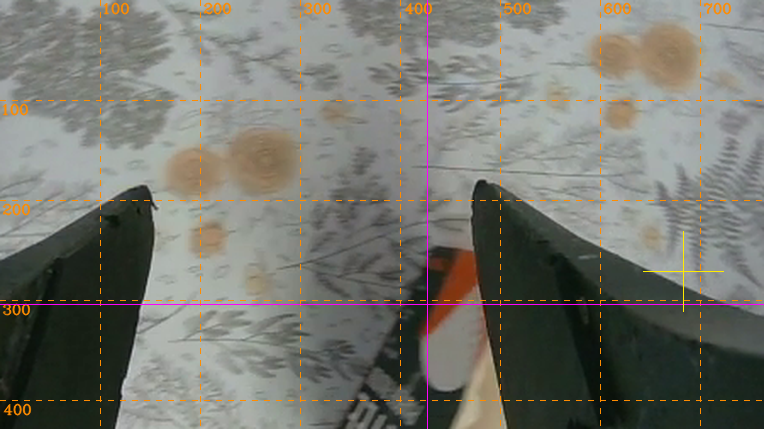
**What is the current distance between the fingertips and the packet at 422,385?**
8.0 inches

